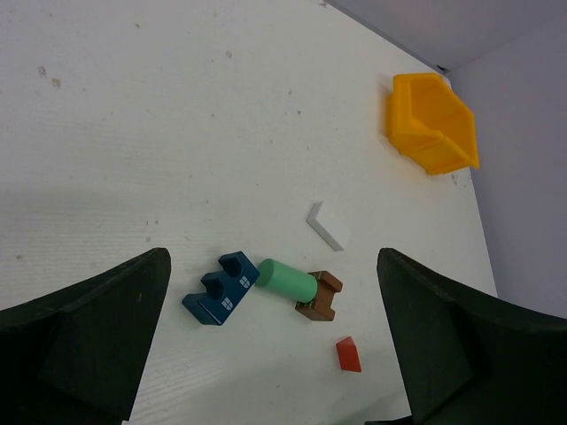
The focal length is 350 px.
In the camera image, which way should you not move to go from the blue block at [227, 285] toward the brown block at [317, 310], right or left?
left
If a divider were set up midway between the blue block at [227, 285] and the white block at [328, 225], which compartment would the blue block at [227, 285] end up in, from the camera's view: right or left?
left
